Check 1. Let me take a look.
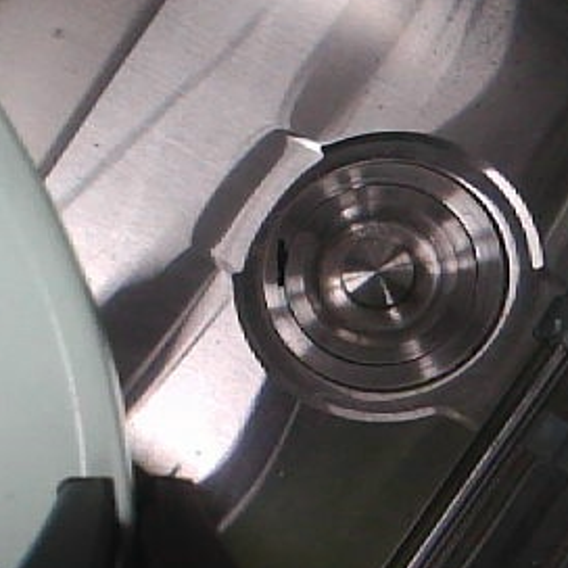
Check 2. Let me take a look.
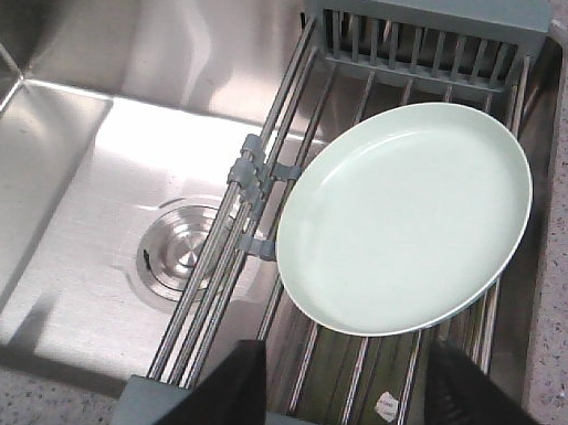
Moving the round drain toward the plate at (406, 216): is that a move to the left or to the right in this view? right
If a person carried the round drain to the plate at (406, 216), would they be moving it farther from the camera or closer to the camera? closer
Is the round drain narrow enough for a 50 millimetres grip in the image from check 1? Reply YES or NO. NO
